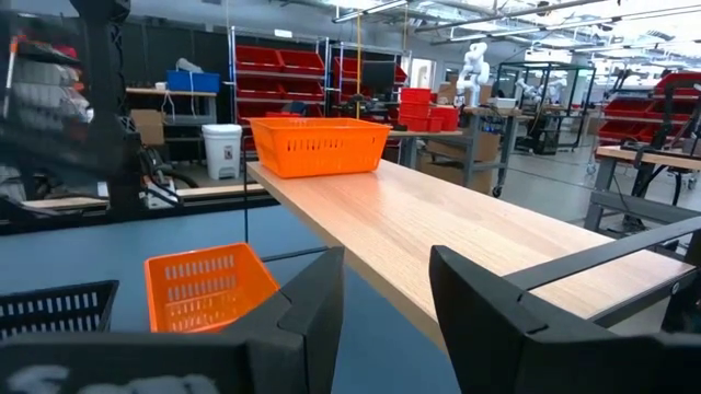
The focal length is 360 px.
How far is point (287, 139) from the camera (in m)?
0.378
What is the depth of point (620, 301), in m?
0.186
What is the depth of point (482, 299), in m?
0.071
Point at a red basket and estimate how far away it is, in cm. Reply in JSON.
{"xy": [256, 59], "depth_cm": 362.7}
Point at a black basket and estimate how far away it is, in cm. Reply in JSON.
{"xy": [71, 308], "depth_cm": 33.1}
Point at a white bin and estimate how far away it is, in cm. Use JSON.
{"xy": [222, 135], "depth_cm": 338.8}
